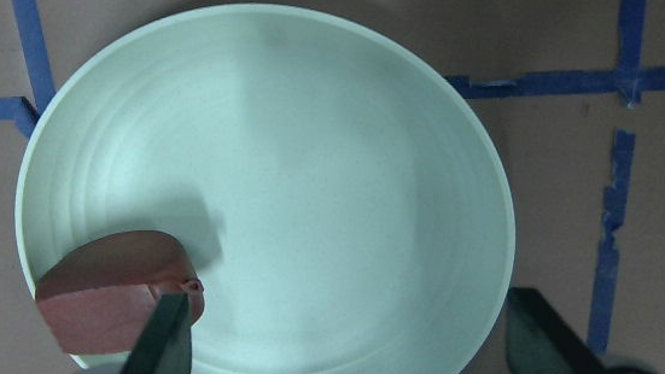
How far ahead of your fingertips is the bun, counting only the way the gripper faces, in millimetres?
51 mm
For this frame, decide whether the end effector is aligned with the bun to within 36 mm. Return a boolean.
False
